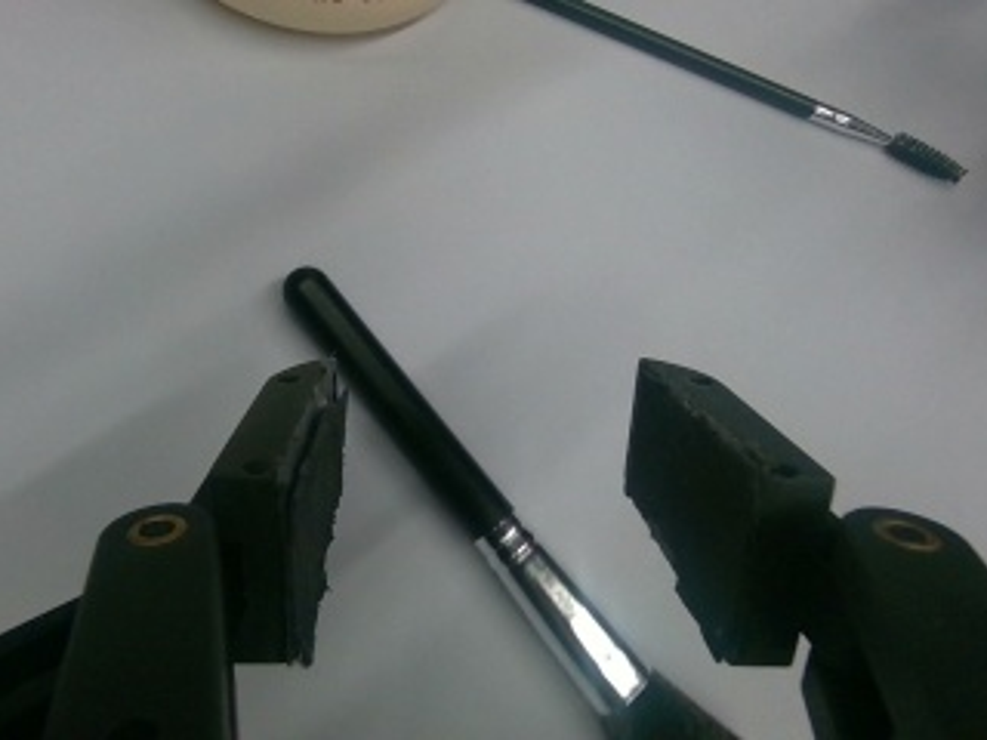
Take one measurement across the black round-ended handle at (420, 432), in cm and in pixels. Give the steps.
Real span ≈ 7.4 cm
Edges: (292, 272), (494, 524)
Span in pixels = √((494 - 292)² + (524 - 272)²) = 323 px
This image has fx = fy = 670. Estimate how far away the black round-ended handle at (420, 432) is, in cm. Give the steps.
Distance from the camera = focal length · real span / span in pixels = 670 · 7.4 / 323 = 15.3 cm
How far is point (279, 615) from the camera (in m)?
0.07
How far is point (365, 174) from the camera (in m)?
0.17
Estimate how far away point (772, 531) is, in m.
0.07
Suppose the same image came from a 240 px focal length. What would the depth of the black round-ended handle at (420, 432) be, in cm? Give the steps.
Distance from the camera = focal length · real span / span in pixels = 240 · 7.4 / 323 = 5.5 cm
